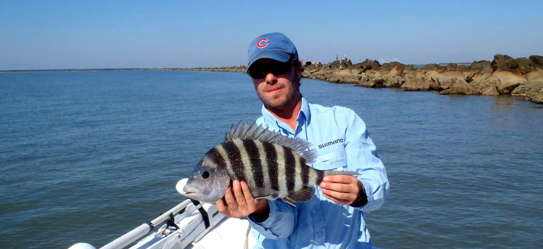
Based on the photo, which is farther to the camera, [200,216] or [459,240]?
[459,240]

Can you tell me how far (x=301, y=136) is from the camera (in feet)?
8.51

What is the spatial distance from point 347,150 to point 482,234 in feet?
20.2

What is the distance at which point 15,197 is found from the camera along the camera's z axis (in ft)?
32.2

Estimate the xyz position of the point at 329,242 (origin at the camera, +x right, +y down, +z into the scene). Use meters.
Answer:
(0.34, 0.69, 2.41)

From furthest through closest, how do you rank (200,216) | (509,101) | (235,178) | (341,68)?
(341,68)
(509,101)
(200,216)
(235,178)

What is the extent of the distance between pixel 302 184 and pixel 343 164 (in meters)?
0.43

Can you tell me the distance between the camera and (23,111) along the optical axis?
26221 mm

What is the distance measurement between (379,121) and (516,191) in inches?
436

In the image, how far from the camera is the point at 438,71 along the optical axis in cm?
4423

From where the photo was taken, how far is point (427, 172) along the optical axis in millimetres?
10814

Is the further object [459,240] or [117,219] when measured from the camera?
[117,219]

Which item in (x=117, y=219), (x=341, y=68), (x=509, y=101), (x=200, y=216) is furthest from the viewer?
(x=341, y=68)

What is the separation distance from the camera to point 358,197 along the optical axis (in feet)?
6.91

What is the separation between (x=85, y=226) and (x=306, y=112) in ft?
23.7

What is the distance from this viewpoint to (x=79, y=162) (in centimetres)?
1276

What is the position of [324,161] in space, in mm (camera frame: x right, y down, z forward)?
(317, 221, 2470)

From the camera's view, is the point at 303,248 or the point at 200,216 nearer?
the point at 303,248

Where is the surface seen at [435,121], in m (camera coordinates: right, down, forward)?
(7.95, -0.14, 20.17)

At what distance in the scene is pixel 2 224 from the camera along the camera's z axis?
840 cm

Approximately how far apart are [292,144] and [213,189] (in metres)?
0.50

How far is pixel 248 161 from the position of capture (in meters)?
2.13

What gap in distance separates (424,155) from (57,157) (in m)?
11.7
